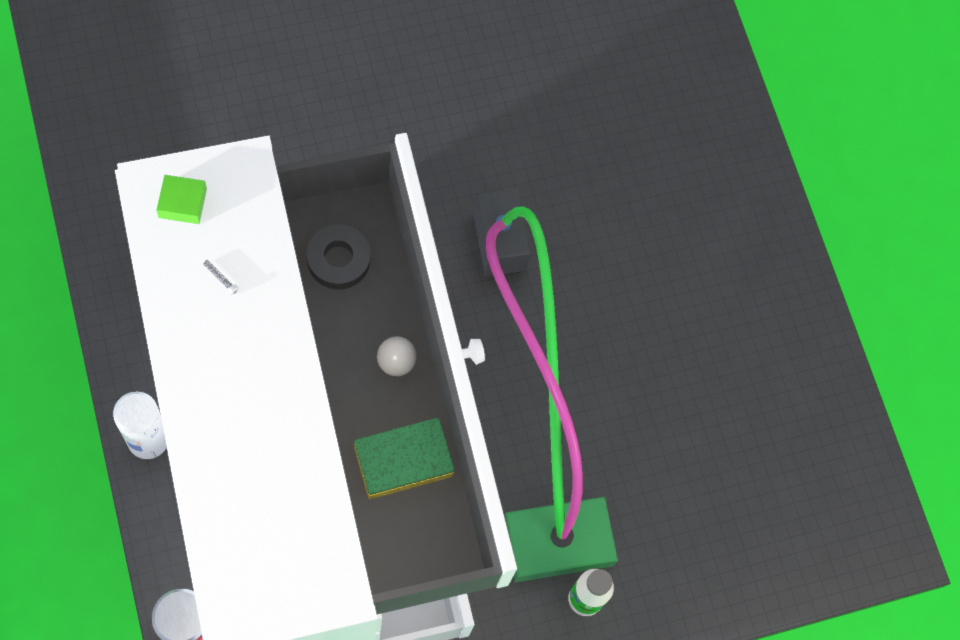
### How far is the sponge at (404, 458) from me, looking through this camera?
1.66m

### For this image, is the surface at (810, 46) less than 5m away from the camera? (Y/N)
Y

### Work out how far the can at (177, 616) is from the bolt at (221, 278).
0.47m

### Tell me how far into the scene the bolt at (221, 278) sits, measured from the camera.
1.61m

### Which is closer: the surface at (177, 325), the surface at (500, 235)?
the surface at (177, 325)

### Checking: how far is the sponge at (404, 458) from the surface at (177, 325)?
0.27m

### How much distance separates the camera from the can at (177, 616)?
1.85m

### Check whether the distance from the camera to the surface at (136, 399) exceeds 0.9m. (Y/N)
Y

